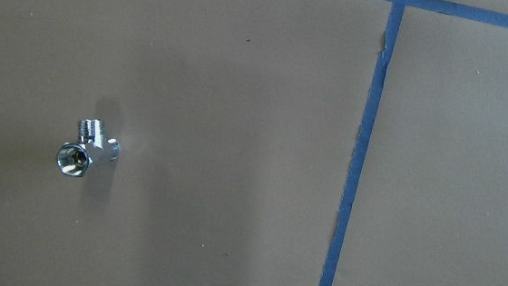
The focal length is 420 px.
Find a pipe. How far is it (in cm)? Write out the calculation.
Position in the image: (93, 151)
Edges: (56, 161), (105, 136)
Size in the image = sqrt((105 - 56)^2 + (161 - 136)^2) = 55 px
Physical size ≈ 4.1 cm
Depth = focal length * physical size / size in the image = 420 * 4.1 / 55 = 31.3 cm
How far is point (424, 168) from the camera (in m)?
0.34
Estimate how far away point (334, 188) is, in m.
0.34
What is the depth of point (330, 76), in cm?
33.9
